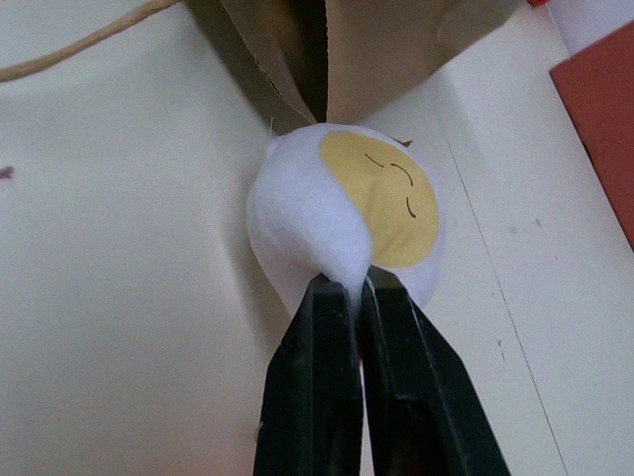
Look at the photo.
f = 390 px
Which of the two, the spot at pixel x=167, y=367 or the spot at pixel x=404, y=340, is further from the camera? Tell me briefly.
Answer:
Farther: the spot at pixel x=167, y=367
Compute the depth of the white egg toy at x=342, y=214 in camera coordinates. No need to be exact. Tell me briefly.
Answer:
Maybe 0.10 meters.
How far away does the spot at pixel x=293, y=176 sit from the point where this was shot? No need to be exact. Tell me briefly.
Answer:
About 0.11 meters from the camera.
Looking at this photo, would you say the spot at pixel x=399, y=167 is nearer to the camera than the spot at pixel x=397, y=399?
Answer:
Nope.
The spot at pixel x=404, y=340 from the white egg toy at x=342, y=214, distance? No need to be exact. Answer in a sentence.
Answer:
My estimate is 0.04 meters.
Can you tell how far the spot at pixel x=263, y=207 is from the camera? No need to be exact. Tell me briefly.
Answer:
0.11 meters.
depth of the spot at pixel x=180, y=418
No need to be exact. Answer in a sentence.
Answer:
That's 0.11 meters.
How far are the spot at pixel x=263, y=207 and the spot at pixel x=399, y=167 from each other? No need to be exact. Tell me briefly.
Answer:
Estimated: 0.05 meters.
